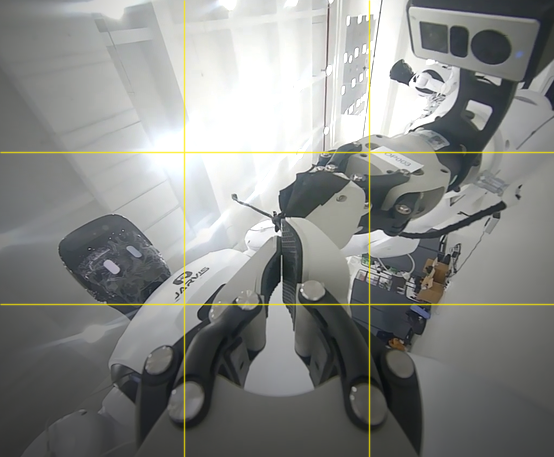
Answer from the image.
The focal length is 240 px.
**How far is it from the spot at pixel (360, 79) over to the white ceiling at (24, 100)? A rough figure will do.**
~6.9 m

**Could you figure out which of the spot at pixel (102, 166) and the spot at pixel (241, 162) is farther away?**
The spot at pixel (241, 162)

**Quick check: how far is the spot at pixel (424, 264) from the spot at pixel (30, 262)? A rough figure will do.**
~6.0 m

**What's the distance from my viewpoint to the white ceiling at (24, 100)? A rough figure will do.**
~2.9 m

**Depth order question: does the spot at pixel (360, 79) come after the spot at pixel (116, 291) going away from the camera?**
Yes

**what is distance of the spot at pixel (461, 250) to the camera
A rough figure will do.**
~3.8 m

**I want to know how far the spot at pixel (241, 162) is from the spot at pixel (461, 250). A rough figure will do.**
~4.5 m

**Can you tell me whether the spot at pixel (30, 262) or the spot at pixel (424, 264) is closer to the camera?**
The spot at pixel (30, 262)

